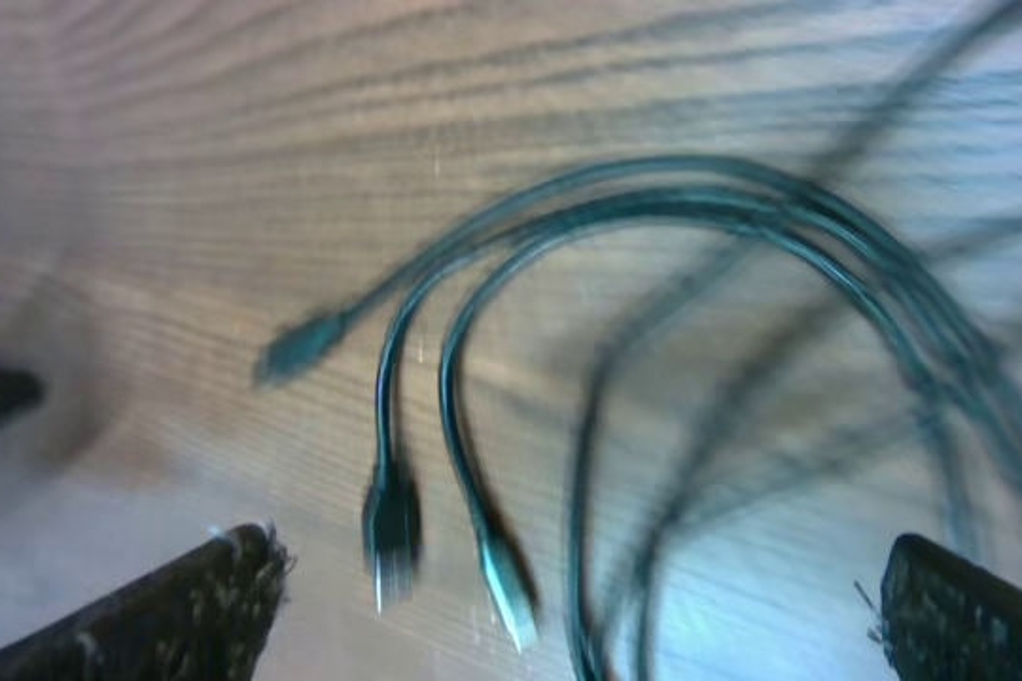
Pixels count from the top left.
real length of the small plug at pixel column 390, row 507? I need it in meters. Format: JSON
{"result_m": 0.043}
